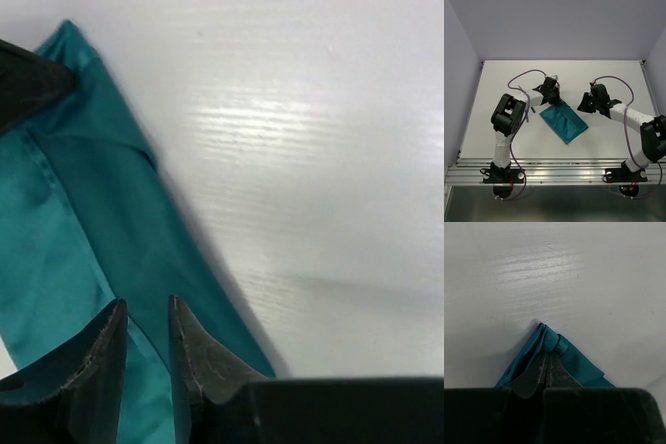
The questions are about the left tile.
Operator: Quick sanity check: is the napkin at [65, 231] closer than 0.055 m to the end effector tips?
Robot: Nope.
